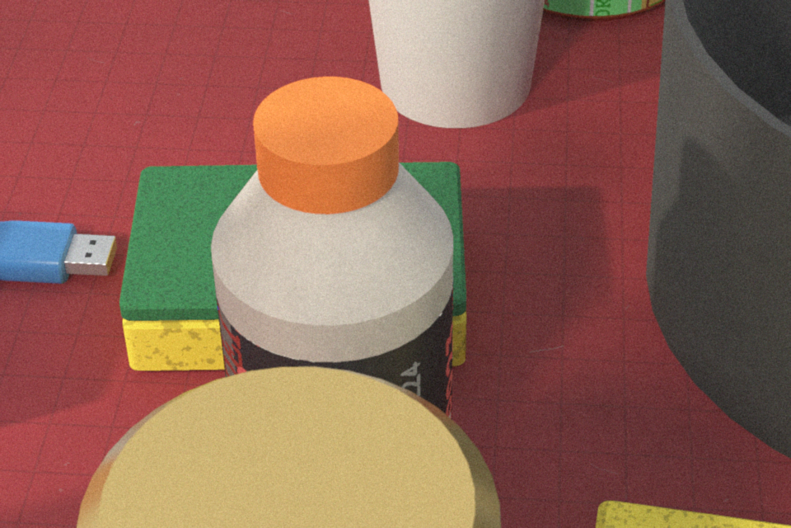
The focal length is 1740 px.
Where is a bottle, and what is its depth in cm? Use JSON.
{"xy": [335, 247], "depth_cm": 36.1}
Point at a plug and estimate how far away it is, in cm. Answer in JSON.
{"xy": [51, 252], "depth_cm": 48.1}
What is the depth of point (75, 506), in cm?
42.7
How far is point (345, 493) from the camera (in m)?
0.270
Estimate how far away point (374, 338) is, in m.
0.369
